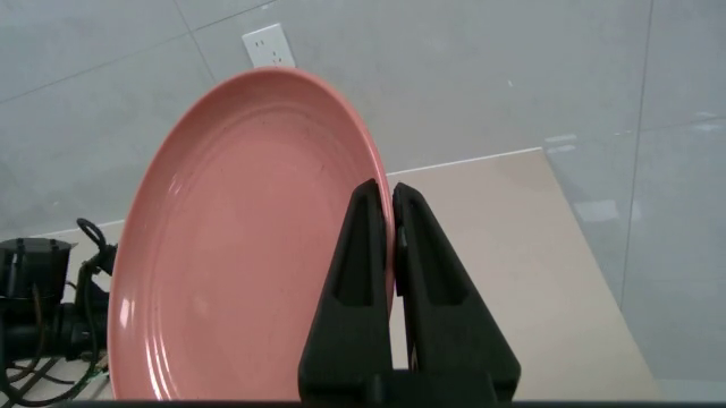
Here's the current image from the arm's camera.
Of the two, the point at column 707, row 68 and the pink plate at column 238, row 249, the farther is the point at column 707, row 68.
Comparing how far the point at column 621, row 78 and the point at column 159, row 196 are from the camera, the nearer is the point at column 159, row 196.
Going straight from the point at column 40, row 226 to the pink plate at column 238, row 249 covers 1405 mm.
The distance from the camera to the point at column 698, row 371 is 1002 mm.
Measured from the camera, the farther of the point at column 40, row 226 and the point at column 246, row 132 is the point at column 40, row 226.
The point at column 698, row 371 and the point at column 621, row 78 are 914 mm apart.
